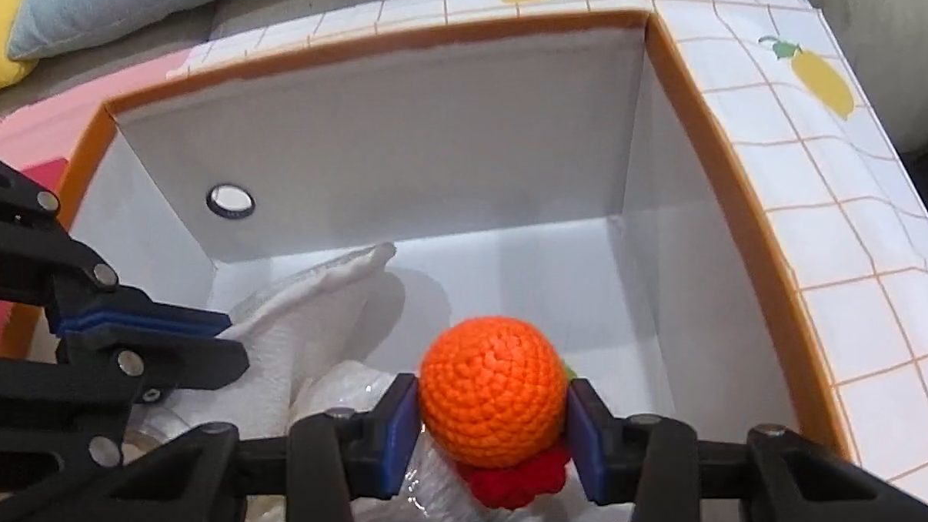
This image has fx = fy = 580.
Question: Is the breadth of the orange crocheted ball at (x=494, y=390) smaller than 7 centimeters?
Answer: yes

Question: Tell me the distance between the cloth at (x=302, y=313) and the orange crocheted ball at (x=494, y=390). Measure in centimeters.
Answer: 7.9 centimeters

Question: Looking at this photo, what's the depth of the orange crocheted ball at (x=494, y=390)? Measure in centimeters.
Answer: 12.7 centimeters

